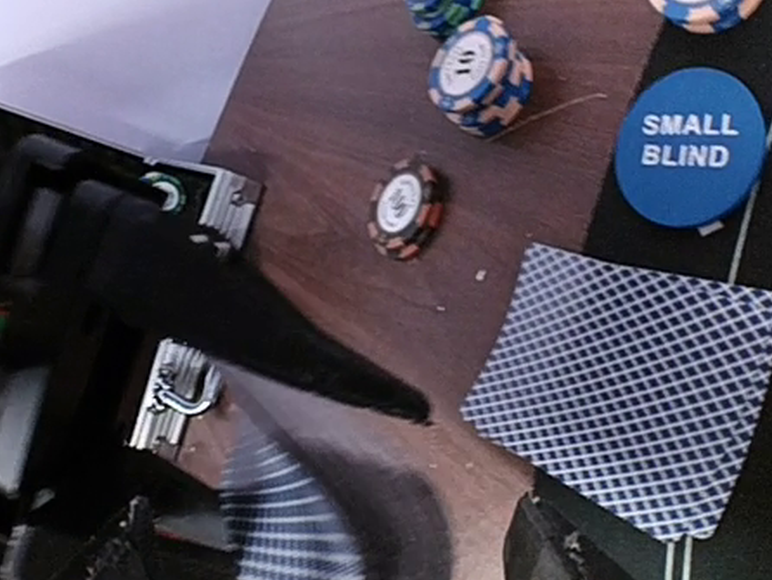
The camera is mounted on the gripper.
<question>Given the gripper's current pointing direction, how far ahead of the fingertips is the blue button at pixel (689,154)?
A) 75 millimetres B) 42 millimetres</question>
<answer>A</answer>
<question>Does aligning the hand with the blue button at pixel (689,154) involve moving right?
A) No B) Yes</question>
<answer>B</answer>
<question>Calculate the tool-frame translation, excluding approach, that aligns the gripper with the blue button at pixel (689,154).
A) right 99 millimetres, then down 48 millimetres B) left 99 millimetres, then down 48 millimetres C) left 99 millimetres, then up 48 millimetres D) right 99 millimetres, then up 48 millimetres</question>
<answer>D</answer>
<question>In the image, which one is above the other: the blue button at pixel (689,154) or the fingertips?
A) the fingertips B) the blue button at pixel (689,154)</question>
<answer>B</answer>
